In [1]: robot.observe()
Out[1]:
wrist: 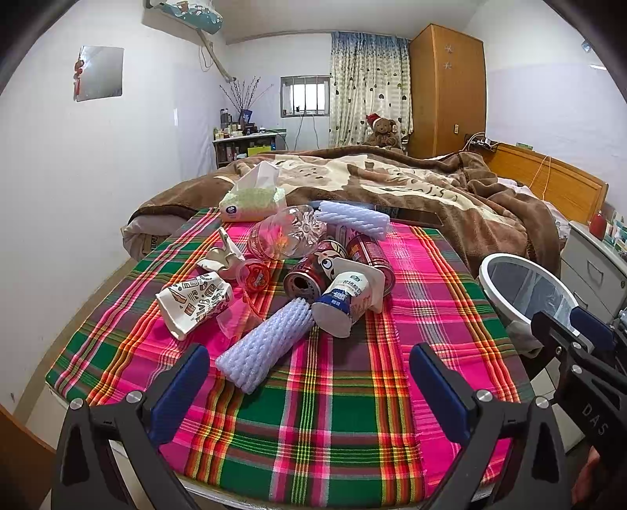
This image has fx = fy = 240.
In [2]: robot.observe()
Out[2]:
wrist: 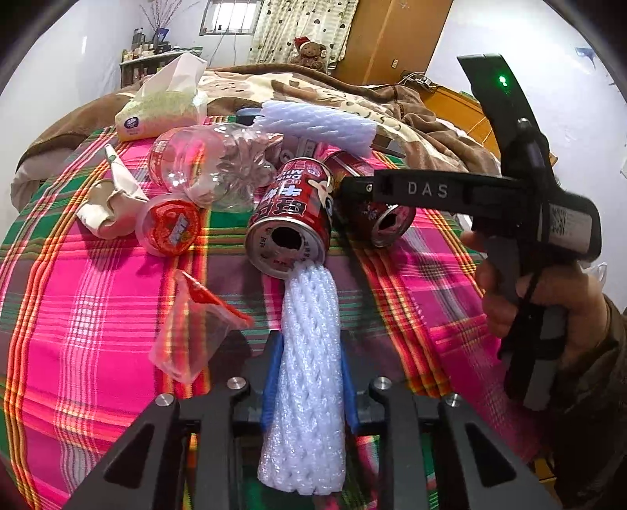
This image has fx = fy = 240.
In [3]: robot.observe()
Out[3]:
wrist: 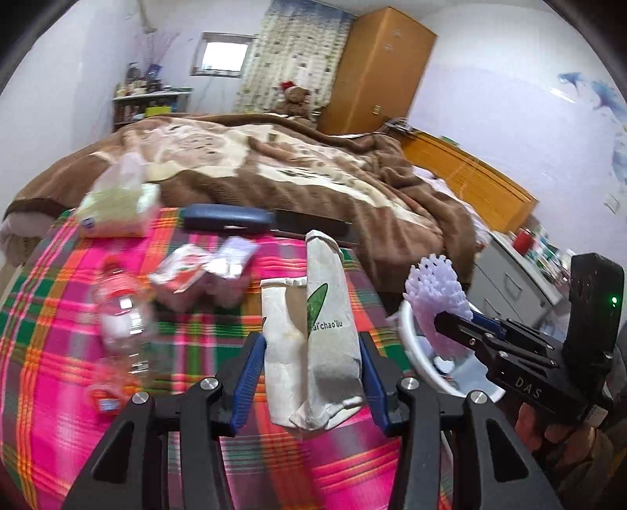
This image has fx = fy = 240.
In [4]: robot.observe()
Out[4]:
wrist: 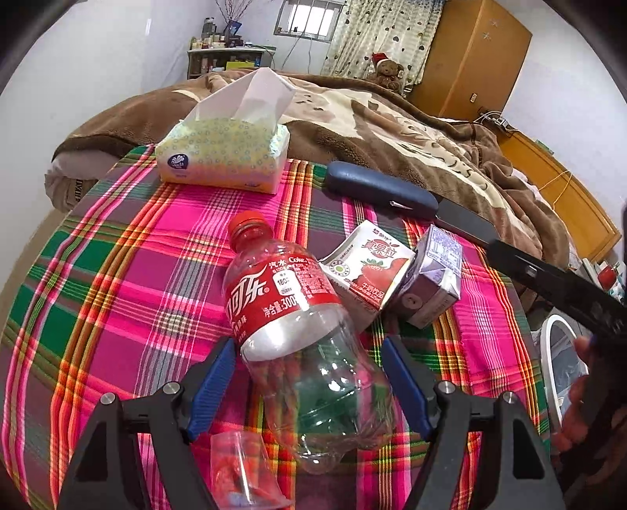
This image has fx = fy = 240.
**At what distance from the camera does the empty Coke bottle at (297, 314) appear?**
0.099 m

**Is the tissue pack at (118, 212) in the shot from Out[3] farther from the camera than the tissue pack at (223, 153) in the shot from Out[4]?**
Yes

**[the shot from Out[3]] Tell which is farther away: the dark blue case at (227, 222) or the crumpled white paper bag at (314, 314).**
The dark blue case

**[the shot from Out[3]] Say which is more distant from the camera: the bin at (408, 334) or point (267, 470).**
The bin at (408, 334)

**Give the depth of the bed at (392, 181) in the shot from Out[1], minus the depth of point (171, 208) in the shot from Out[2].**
0.860 m

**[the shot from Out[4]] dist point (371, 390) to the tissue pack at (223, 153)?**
0.223 m

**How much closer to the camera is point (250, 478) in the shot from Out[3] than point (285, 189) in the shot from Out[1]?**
0.714 m

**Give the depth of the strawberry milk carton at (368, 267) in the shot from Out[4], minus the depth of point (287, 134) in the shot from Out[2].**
-0.040 m

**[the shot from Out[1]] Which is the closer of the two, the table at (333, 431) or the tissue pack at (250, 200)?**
The table

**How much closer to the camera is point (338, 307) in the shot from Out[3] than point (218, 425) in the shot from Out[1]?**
0.058 m

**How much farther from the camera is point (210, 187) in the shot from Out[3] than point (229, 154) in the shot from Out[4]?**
0.287 m

